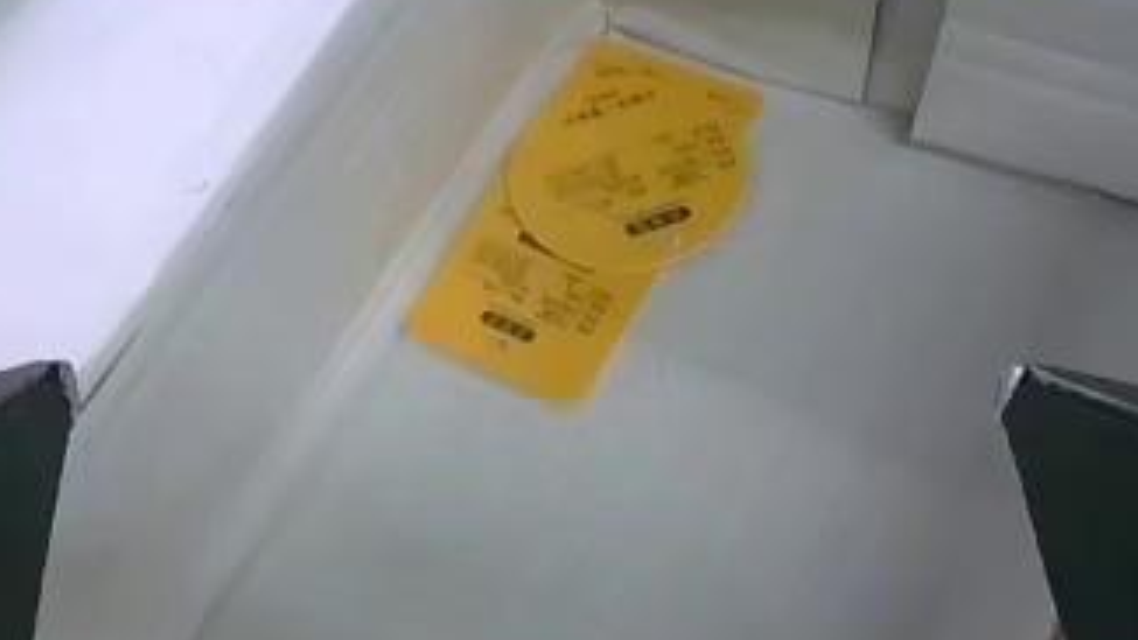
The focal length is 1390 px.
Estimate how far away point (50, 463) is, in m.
0.10
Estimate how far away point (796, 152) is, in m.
0.26
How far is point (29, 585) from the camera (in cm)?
9.1
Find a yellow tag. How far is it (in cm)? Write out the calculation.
Position in the image: (509, 309)
Endpoints: (448, 259), (611, 348)
Span in pixels = √((611 − 448)² + (348 − 259)²) = 186 px
Actual span ≈ 3.5 cm
Distance from the camera = focal length × actual span ÷ span in pixels = 1390 × 3.5 ÷ 186 = 26.2 cm
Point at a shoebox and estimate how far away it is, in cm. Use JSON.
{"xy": [540, 187], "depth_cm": 26.4}
